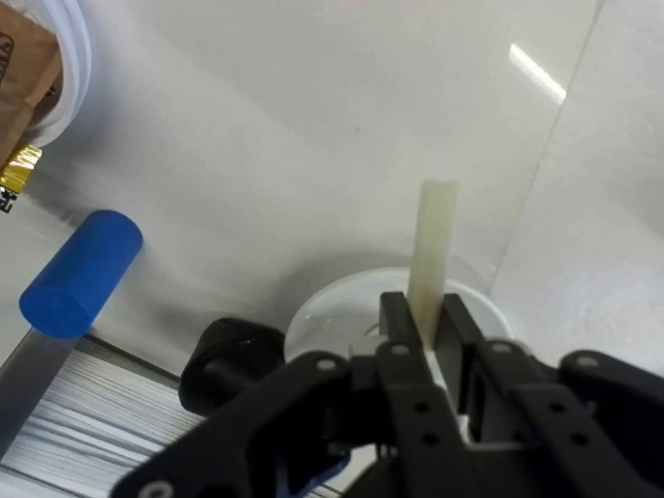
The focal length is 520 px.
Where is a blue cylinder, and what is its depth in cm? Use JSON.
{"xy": [63, 299], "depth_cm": 22.0}
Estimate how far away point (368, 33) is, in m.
0.203
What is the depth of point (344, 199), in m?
0.249
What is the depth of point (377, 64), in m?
0.210
